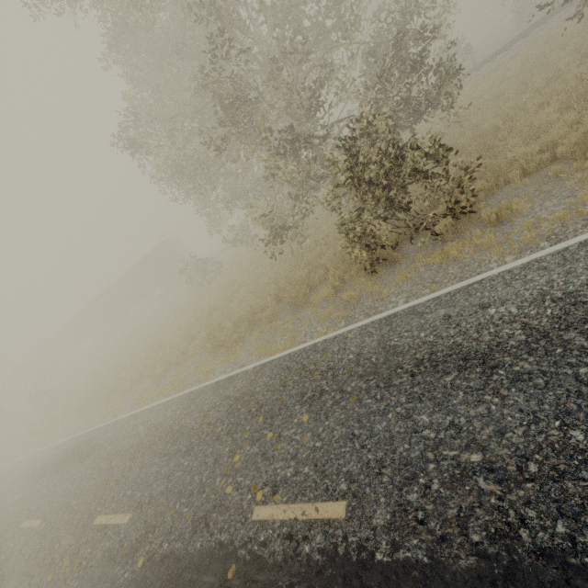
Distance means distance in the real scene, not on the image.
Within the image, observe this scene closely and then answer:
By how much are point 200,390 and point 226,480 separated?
4.19 m

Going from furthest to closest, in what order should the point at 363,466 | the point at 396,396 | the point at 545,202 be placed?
1. the point at 545,202
2. the point at 396,396
3. the point at 363,466

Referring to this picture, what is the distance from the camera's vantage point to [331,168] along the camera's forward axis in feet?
21.8

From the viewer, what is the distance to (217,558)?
4031 millimetres

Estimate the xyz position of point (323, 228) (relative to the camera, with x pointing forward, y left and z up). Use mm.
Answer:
(14297, -1452, 3194)

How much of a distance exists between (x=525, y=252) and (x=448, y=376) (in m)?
3.01

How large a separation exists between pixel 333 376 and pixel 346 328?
1.42 metres

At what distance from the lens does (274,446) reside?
5.02 meters

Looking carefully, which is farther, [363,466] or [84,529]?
[84,529]

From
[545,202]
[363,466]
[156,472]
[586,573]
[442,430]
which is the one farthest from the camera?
[156,472]

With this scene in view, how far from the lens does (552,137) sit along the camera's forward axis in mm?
7285

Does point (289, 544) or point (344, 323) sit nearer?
point (289, 544)

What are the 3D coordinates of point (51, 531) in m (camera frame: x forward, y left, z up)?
(7.59, 6.25, -6.13)

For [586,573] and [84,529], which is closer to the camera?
[586,573]

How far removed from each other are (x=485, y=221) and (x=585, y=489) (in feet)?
17.7

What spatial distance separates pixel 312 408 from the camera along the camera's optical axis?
5160mm

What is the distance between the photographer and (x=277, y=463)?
183 inches

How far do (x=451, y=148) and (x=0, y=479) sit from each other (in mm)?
25314

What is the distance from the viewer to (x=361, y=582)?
2.86 meters

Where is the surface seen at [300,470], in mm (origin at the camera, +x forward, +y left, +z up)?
(4281, -100, -2575)

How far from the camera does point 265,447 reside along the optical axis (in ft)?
16.8

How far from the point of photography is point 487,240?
600 cm

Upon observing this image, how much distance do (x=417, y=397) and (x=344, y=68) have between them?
975cm
